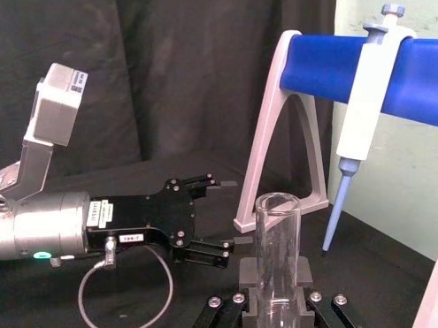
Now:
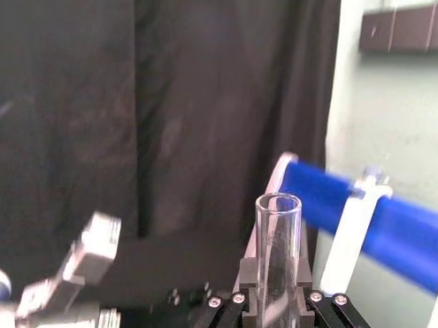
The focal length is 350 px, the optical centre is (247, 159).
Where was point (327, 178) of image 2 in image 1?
[338, 41]
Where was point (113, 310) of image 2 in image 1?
[104, 201]
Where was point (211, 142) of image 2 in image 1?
[208, 53]
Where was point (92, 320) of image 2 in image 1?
[79, 207]
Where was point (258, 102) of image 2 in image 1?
[256, 3]
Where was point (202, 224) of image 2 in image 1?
[207, 144]
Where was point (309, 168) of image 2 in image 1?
[315, 37]
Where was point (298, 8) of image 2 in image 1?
out of view
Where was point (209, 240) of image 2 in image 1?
[215, 158]
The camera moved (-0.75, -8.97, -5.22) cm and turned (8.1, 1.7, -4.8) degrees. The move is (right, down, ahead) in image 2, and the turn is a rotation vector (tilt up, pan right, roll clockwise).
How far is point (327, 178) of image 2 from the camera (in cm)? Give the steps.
Match in image 1: (338, 41)
Lens distortion: small
Without the rotation = (338, 41) rotated by (-8.1, -1.7, 4.8) degrees = (331, 102)
Disparity in y = 102 - 178 = -76 px
Pixels from centre = 102 - 159 = -57 px
Depth = (focal length · move down - pixels from centre · move ahead) / disparity = (350 · (-8.97) - (-57) · (-5.22)) / (-76) = (-3139.5 - 297.54) / (-76) = -3437.04 / (-76) = 45.2 cm
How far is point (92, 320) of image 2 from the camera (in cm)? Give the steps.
Match in image 1: (79, 207)
Lens distortion: small
Without the rotation = (79, 207) rotated by (-8.1, -1.7, 4.8) degrees = (55, 244)
Disparity in y = 244 - 320 = -76 px
Pixels from centre = 244 - 159 = 85 px
Depth = (focal length · move down - pixels from centre · move ahead) / disparity = (350 · (-8.97) - 85 · (-5.22)) / (-76) = (-3139.5 - (-443.7)) / (-76) = -2695.8 / (-76) = 35.5 cm
